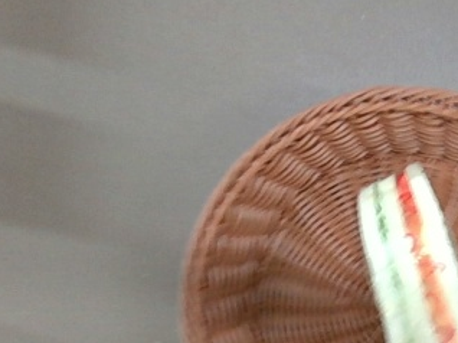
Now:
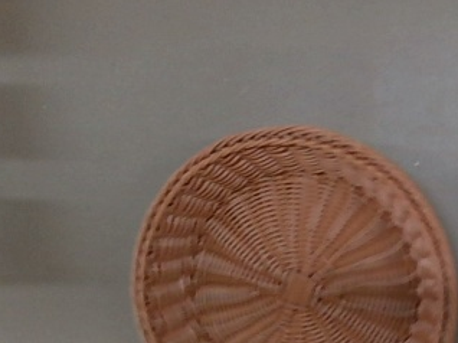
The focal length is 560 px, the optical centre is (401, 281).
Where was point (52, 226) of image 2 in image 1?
[77, 157]
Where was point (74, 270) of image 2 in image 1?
[95, 220]
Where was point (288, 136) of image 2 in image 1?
[455, 107]
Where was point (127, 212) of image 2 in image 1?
[187, 159]
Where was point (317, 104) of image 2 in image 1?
out of view
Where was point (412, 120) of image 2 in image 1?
out of view
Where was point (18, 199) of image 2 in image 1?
[36, 110]
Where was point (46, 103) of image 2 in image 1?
out of view
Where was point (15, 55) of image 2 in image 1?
out of view
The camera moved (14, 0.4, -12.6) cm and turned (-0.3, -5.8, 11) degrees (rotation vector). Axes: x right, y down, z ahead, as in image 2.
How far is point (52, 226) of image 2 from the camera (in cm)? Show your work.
In image 1: (77, 157)
Lens distortion: small
Without the rotation = (77, 157) rotated by (0.3, 5.8, -11) degrees = (132, 216)
Disparity in x = 132 - 52 = 80 px
Pixels from centre = 132 - 401 = -269 px
Depth = (focal length * move right - pixels from centre * move ahead) / disparity = (560 * 14 - (-269) * (-12.6)) / 80 = (7840 - 3389.4) / 80 = 4450.6 / 80 = 55.6 cm
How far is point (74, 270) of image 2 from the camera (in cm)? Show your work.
In image 1: (95, 220)
Lens distortion: small
Without the rotation = (95, 220) rotated by (0.3, 5.8, -11) degrees = (159, 271)
Disparity in x = 159 - 74 = 85 px
Pixels from centre = 159 - 401 = -242 px
Depth = (focal length * move right - pixels from centre * move ahead) / disparity = (560 * 14 - (-242) * (-12.6)) / 85 = (7840 - 3049.2) / 85 = 4790.8 / 85 = 56.4 cm
